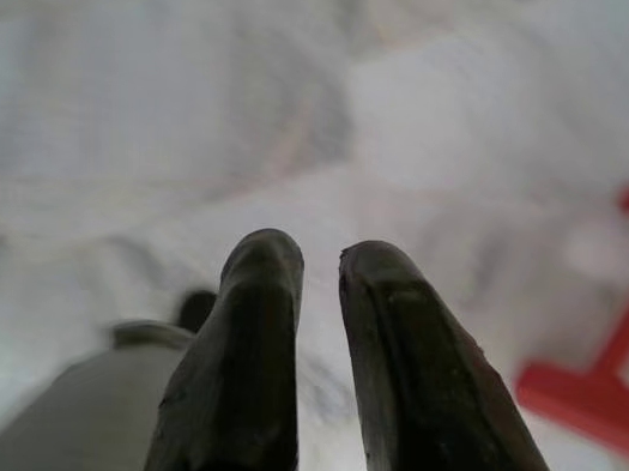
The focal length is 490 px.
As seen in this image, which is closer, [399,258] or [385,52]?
[399,258]

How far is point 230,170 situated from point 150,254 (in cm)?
15.1

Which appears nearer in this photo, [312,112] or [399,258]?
[399,258]

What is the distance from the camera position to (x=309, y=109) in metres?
0.64

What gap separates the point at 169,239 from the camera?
622mm

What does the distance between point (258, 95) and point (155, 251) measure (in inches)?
9.74

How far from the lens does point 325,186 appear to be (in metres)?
0.64

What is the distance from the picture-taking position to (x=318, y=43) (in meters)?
0.65

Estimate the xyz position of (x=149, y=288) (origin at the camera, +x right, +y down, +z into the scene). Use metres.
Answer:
(-0.215, 0.069, 0.618)

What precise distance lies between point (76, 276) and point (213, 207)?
199mm

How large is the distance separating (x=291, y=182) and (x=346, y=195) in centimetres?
7.5

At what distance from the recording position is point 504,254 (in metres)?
0.66

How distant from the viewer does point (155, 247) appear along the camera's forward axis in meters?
0.62

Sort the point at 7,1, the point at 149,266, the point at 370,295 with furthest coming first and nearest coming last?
the point at 7,1 > the point at 149,266 > the point at 370,295

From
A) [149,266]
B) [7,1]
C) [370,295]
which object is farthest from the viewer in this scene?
[7,1]

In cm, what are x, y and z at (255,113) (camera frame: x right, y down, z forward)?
(-7.9, -16.3, 63.8)

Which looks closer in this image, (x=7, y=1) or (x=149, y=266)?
(x=149, y=266)

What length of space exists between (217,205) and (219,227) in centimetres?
2.9

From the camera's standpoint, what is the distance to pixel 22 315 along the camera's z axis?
23.99 inches

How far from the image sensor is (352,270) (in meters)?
0.09

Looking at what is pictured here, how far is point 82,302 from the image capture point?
0.61 metres

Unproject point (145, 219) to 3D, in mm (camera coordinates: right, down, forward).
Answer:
(-222, -20, 622)

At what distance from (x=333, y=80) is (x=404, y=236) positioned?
0.755ft
